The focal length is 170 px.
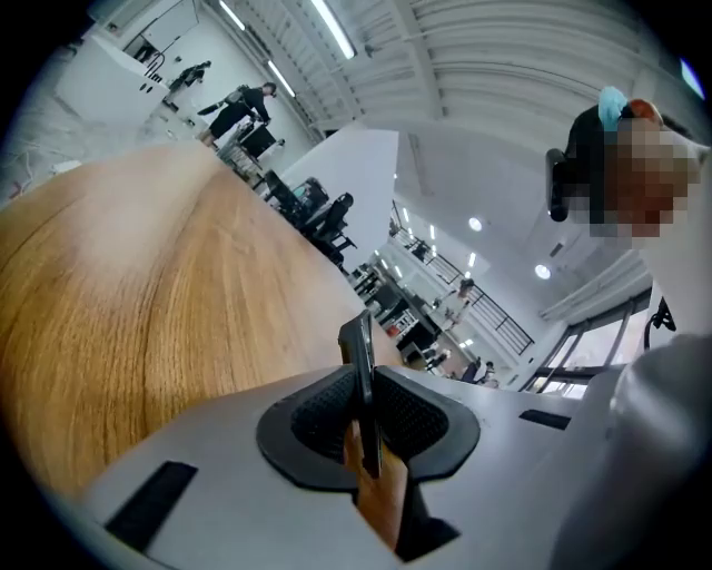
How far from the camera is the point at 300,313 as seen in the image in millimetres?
265

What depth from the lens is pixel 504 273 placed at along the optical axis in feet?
16.705

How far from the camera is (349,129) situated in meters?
2.380

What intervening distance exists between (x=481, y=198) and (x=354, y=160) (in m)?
4.317

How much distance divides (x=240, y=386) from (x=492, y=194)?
6.232 metres

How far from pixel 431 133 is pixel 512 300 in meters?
6.062

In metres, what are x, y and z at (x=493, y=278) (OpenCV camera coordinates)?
(4.953, -0.167, 5.348)

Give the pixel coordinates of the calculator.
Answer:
(363, 373)

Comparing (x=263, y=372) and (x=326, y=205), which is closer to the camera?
(x=263, y=372)

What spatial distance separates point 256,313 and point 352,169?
12.282 ft

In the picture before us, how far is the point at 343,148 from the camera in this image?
260.6 centimetres

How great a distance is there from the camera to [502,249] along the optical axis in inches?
196.14

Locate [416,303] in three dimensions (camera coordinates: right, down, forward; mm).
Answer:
(592, 213, 1727)

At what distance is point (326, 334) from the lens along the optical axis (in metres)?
0.289

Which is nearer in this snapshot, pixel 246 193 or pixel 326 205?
pixel 246 193

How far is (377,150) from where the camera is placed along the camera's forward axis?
3.078 m

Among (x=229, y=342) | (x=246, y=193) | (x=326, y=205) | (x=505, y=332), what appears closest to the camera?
(x=229, y=342)

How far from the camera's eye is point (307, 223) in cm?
316.1
